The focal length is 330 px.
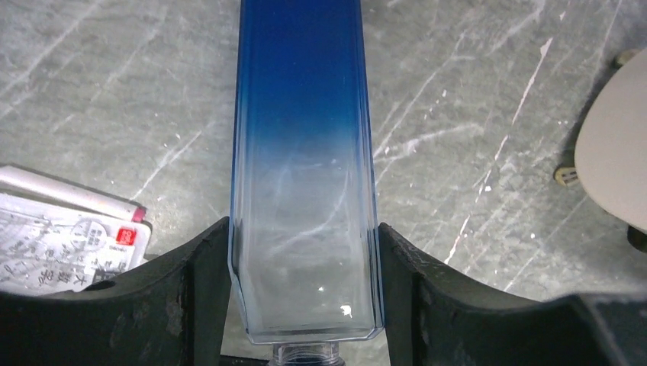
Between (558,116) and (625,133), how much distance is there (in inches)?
2.58

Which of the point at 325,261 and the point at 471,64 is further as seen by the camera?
the point at 471,64

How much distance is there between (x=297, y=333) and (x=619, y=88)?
17.51 inches

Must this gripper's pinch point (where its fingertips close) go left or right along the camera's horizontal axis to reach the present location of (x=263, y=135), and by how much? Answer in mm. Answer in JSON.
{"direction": "left", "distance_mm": 18}

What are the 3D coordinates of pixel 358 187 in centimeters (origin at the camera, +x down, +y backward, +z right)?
(0.1, -13.7, 1.5)

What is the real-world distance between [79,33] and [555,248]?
22.42 inches

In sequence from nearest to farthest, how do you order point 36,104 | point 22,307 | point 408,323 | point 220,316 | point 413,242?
point 22,307 < point 408,323 < point 220,316 < point 36,104 < point 413,242

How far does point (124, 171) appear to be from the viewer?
0.256 m

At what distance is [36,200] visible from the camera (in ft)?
0.783

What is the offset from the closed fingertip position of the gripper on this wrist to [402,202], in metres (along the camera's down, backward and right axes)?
(0.001, -0.197, 0.090)

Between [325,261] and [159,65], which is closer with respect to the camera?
[325,261]

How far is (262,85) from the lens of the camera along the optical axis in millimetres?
143

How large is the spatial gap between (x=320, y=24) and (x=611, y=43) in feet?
1.382

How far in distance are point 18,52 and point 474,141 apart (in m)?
0.396

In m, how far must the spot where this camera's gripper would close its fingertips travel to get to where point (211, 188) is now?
0.160

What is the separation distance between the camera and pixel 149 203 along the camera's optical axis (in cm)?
26.8

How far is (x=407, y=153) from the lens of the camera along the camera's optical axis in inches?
13.14

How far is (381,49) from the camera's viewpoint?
0.297m

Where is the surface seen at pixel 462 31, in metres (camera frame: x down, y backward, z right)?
(-0.150, -0.318, 0.136)

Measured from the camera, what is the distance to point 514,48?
1.123 ft

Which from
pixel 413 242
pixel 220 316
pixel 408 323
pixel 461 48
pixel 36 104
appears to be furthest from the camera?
pixel 413 242

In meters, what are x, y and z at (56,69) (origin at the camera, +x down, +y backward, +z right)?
(-0.081, -0.226, -0.185)

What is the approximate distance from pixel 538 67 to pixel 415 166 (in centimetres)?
18.1

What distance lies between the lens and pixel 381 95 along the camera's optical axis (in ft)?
1.012

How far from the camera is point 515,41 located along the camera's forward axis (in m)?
0.341

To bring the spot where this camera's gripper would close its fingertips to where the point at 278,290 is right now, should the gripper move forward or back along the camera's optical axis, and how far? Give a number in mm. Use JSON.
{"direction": "back", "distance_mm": 25}

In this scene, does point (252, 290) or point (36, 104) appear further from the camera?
point (36, 104)
